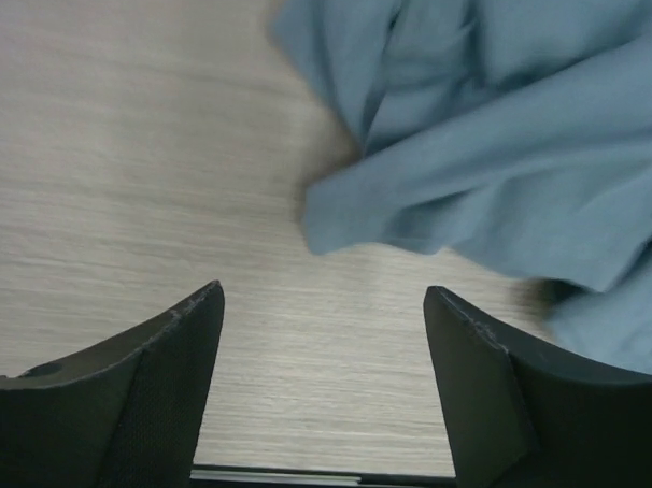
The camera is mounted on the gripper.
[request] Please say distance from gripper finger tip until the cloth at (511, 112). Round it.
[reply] 5 in
